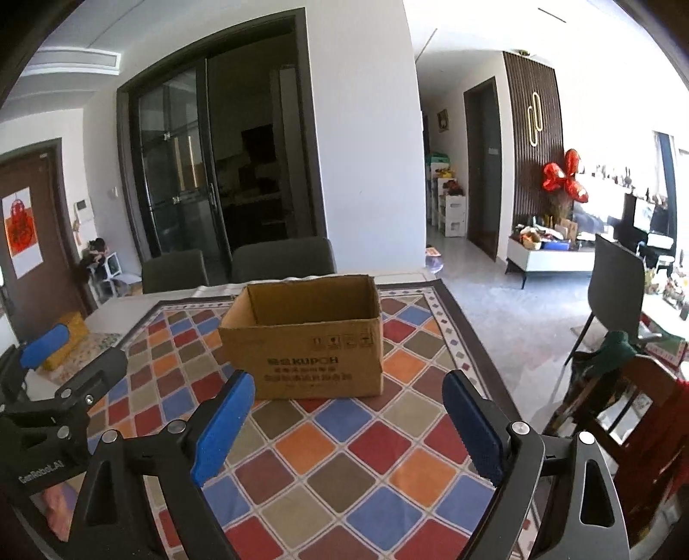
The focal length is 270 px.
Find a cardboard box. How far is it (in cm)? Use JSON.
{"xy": [307, 339], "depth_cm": 34.4}
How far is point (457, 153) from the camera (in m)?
3.157
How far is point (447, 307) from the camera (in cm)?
61.9
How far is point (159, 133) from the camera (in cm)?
129.0
